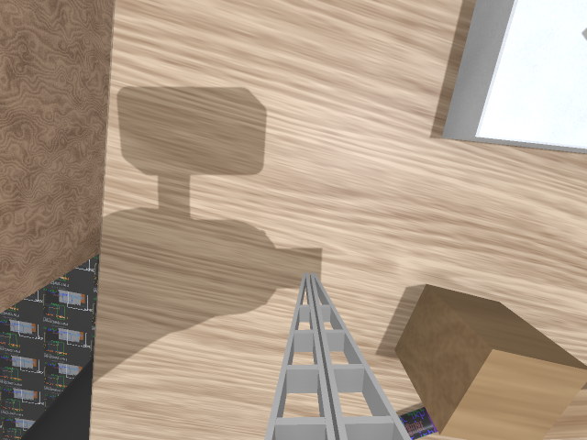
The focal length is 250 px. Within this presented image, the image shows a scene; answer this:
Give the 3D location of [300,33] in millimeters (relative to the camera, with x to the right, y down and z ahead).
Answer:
(3, -83, 113)

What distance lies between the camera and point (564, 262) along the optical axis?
0.152 meters

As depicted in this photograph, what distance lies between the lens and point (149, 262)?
0.142 metres

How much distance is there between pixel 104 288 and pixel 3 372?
179.5 cm

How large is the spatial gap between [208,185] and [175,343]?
103mm

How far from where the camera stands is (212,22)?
0.111m

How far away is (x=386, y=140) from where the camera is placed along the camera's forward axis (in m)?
0.128

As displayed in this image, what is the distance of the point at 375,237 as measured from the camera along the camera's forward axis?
0.143m

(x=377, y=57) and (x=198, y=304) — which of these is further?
(x=198, y=304)

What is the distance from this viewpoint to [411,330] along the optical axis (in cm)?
15.5

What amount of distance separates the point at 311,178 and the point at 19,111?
467 millimetres

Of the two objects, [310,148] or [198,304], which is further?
[198,304]

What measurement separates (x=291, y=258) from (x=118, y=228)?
0.094 m

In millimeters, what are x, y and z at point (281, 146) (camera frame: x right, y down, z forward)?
(-6, -37, 127)

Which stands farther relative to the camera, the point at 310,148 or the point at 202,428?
the point at 202,428

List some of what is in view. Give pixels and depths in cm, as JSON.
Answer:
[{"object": "block", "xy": [485, 368], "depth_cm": 10.7}]

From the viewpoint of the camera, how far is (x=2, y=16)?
1.011ft

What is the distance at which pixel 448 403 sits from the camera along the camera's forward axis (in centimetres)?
11.7
